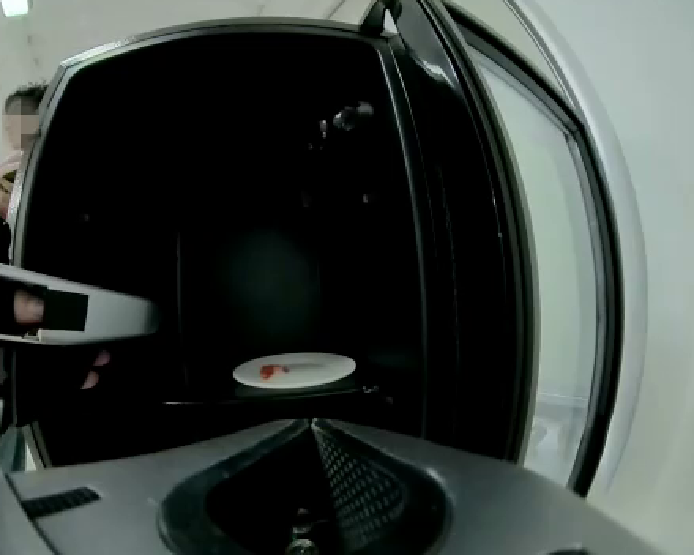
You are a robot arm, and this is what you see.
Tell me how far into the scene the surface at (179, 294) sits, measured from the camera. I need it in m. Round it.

0.38

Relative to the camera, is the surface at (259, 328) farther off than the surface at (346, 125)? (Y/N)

Y.

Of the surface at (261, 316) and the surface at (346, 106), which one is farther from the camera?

surface at (261, 316)

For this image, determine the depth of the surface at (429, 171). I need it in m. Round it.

0.16

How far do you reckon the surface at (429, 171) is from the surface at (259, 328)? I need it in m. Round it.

0.36

